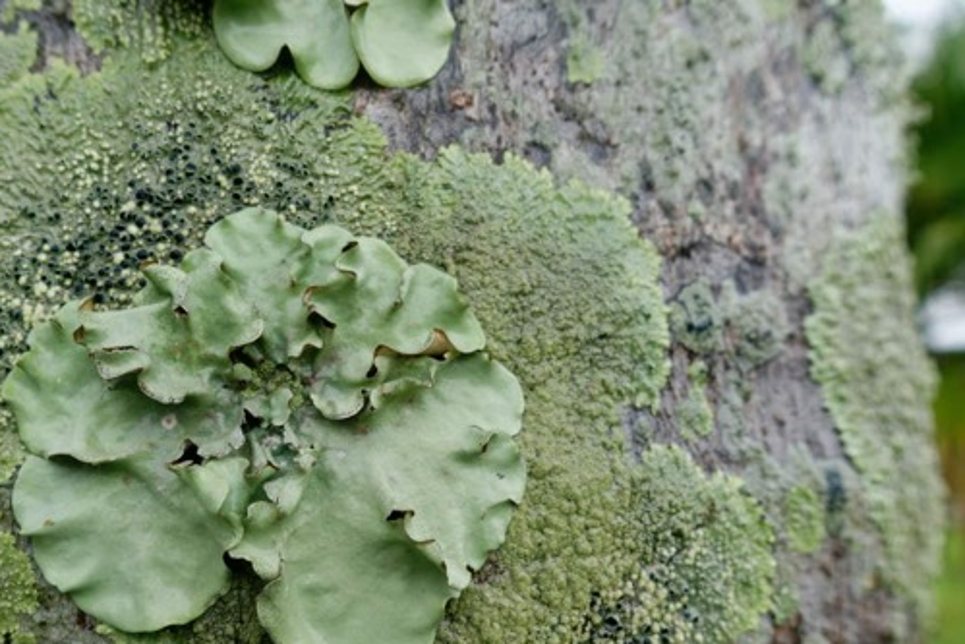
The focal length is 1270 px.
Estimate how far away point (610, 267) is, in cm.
16.3
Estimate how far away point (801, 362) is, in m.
0.172
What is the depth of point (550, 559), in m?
0.156
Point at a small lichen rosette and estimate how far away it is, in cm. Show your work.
Position in the image: (271, 445)
Endpoints: (20, 430), (523, 465)
Size in pixels = sqrt((523 - 20)**2 + (465 - 430)**2) = 504 px
Actual size ~ 6.0 cm
Distance from the camera = focal length * actual size / size in pixels = 1270 * 6.0 / 504 = 15.1 cm
